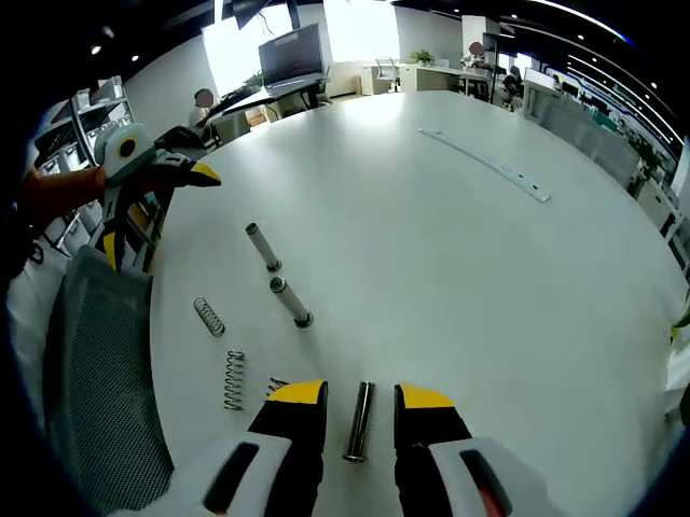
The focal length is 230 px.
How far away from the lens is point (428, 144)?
1.189 feet

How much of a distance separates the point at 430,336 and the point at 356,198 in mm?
192

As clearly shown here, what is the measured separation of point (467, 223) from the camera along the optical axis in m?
0.24

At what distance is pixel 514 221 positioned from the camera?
232mm

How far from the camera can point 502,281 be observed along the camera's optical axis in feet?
0.62

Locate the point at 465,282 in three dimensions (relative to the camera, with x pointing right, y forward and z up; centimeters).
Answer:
(10.2, 19.4, -0.6)

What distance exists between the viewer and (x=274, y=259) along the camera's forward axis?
0.22m

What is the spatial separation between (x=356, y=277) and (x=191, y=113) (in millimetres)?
3161

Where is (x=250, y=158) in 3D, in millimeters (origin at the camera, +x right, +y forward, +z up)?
(-232, 423, 262)

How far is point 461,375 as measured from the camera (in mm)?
150

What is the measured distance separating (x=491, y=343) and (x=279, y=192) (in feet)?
1.07

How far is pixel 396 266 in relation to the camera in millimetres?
214

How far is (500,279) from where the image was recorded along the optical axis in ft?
0.63

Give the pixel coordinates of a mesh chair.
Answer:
(96, 366)

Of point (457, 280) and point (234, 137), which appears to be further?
point (234, 137)

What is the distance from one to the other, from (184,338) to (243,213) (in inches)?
7.58

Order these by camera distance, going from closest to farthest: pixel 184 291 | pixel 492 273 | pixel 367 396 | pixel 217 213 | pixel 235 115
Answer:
pixel 367 396 → pixel 492 273 → pixel 184 291 → pixel 217 213 → pixel 235 115

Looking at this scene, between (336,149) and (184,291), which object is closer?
(184,291)
